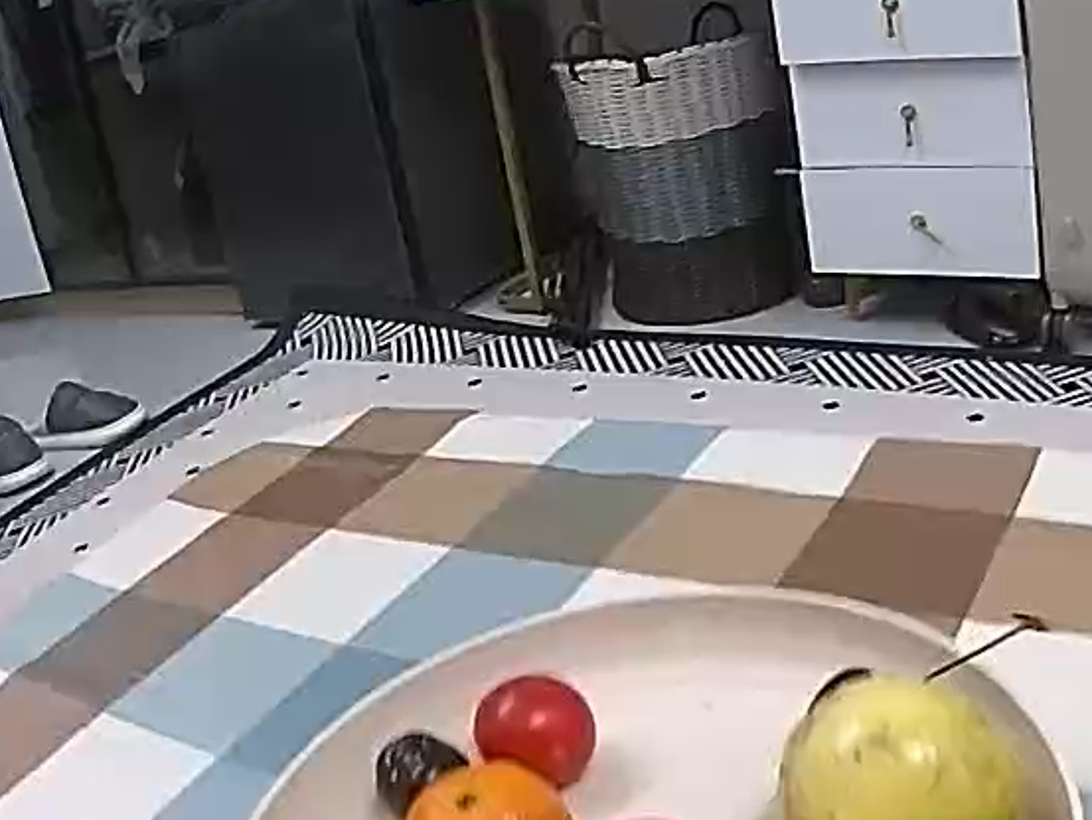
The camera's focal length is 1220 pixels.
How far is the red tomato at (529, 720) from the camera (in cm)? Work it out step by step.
Real size ≈ 3.1 cm
Edges: (482, 702), (594, 747)
Apparent size = sqrt((594 - 482)^2 + (747 - 702)^2) = 121 px
Distance from the camera = focal length * real size / apparent size = 1220 * 3.1 / 121 = 31.3 cm
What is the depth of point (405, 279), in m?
2.164
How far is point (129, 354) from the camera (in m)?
2.455
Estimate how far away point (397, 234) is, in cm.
211.9
